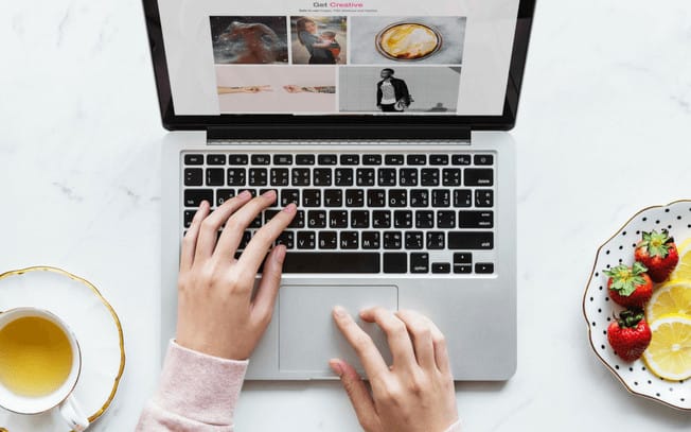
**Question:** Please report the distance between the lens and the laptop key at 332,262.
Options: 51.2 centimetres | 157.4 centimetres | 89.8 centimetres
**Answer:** 89.8 centimetres

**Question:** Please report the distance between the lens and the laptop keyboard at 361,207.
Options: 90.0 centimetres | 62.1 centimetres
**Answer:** 90.0 centimetres

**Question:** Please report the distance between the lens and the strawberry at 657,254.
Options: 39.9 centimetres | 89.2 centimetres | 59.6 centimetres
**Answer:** 89.2 centimetres

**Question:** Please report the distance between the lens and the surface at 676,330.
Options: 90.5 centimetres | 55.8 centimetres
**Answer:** 90.5 centimetres

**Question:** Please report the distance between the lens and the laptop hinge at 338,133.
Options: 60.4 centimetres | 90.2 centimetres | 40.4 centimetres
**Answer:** 90.2 centimetres

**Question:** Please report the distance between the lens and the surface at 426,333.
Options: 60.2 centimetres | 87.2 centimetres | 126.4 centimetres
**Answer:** 87.2 centimetres

